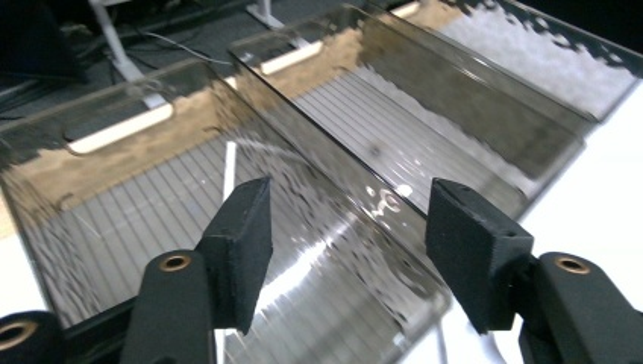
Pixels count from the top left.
The depth of the spot at column 479, row 116 is 30.8cm.
The estimated depth of the spot at column 557, row 172 from the camera is 23.7cm.
Between the spot at column 273, row 160 and the spot at column 355, row 331, the distance is 13.8cm.
Seen from the camera, the spot at column 311, row 59 lies at a depth of 36.3cm.
Taking depth into account, the spot at column 479, row 116 and the spot at column 557, row 172 are 9.3cm apart.
